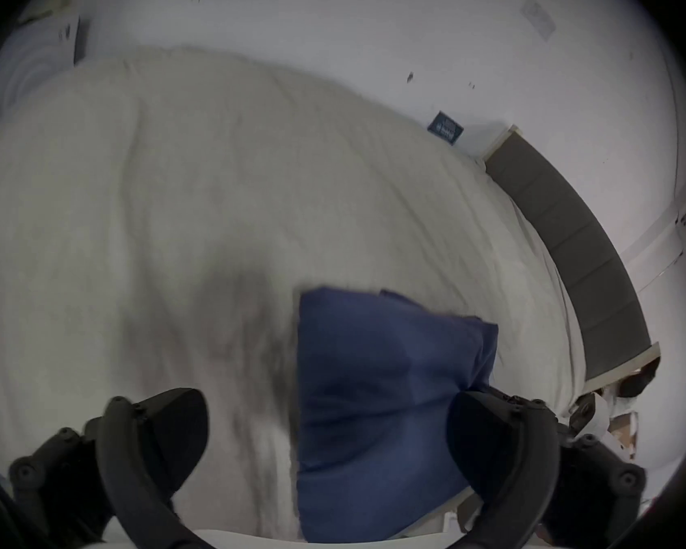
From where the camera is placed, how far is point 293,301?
165mm

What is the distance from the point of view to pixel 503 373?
25.0 cm

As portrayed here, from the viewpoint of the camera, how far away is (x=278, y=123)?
0.951 feet

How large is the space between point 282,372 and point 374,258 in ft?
0.466

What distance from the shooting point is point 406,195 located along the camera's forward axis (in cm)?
33.9

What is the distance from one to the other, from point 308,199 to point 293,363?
0.162 meters

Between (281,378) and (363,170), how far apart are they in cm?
29.2

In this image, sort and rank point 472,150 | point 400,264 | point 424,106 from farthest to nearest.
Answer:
point 472,150
point 424,106
point 400,264

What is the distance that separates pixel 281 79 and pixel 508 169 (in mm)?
1034

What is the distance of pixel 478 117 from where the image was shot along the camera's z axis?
0.873 metres

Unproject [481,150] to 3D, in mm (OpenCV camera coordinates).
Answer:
(778, -690, 1024)

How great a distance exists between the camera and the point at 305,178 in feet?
0.806

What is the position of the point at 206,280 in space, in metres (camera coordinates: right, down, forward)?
(-0.092, 0.004, 0.139)

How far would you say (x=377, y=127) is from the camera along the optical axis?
1.609 ft

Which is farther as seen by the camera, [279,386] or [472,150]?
[472,150]

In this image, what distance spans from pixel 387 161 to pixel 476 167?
0.795 m

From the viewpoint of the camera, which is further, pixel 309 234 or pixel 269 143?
pixel 269 143

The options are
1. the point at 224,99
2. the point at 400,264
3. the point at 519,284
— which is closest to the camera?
the point at 400,264

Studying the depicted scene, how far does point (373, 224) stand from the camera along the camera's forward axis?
259mm

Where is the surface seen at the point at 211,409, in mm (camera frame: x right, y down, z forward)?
(-74, 77, 103)

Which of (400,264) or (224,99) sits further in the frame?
(224,99)

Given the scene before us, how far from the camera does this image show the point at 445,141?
3.004 feet

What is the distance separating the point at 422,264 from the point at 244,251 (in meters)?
0.198
